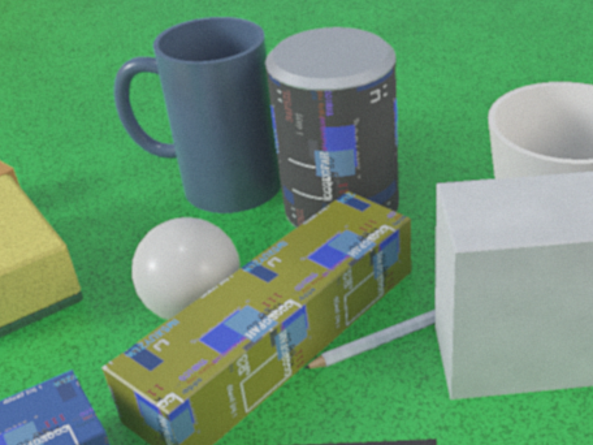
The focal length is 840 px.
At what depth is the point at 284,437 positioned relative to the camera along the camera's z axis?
400 millimetres

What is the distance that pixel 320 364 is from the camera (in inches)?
16.93

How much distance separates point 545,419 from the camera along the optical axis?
0.391m

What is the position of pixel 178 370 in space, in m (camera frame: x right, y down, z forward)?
(-0.053, 0.067, 0.387)

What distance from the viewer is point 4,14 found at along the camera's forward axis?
85.4 cm

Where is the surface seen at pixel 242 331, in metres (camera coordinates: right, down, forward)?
(-0.025, 0.052, 0.404)

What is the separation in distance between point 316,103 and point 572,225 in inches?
6.45

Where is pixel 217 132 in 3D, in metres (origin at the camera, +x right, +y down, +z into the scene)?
(-0.047, -0.054, 0.517)

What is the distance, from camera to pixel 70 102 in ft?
2.284

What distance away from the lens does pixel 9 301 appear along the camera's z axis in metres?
0.469

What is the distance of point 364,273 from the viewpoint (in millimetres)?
448

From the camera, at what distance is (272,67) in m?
0.474

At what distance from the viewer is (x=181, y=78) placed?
0.501 m
